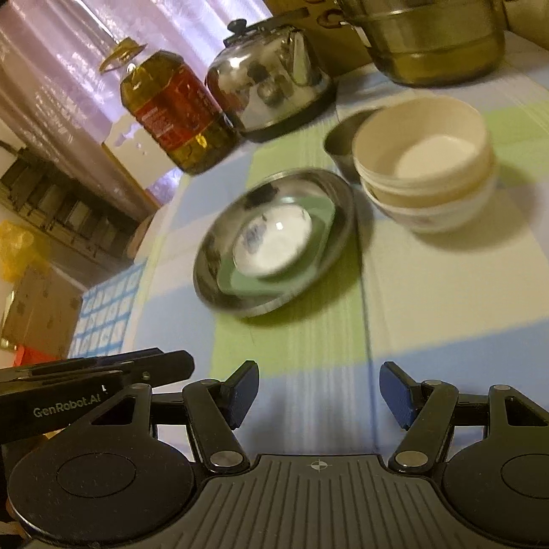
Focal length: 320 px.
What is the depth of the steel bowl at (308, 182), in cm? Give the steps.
Real size ≈ 21.1 cm
Edges: (202, 301), (346, 182)
Size in the image = √((346 - 202)² + (301 - 182)²) = 187 px
Distance from the camera = focal length · real size / size in the image = 320 · 21.1 / 187 = 36.1 cm
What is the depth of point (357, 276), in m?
0.305
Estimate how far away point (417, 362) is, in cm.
23.4
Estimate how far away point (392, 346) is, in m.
0.252
